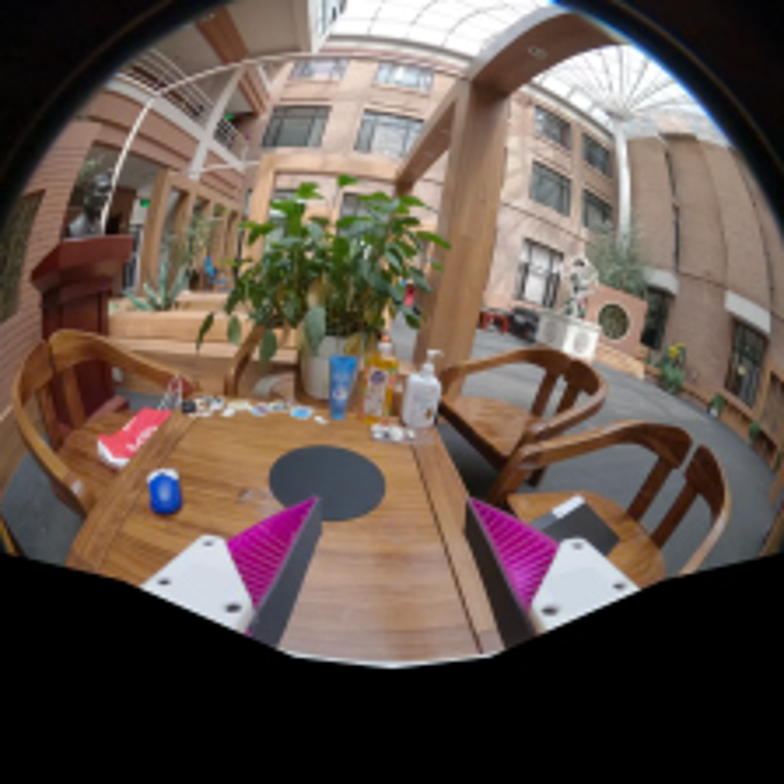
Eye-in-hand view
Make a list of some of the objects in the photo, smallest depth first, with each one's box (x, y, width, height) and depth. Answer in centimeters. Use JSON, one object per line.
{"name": "blue computer mouse", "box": [147, 469, 35, 45], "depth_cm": 34.7}
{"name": "black round placemat", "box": [270, 444, 115, 78], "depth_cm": 52.9}
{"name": "black notebook", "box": [532, 497, 88, 59], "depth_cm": 70.0}
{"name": "blue tube", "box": [329, 354, 28, 66], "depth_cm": 71.4}
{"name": "amber plastic bottle", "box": [360, 336, 39, 88], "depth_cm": 71.5}
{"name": "white pump bottle", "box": [402, 350, 39, 77], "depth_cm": 75.1}
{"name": "wooden chair", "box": [224, 326, 74, 70], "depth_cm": 115.6}
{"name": "wooden chair", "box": [441, 346, 165, 130], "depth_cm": 119.6}

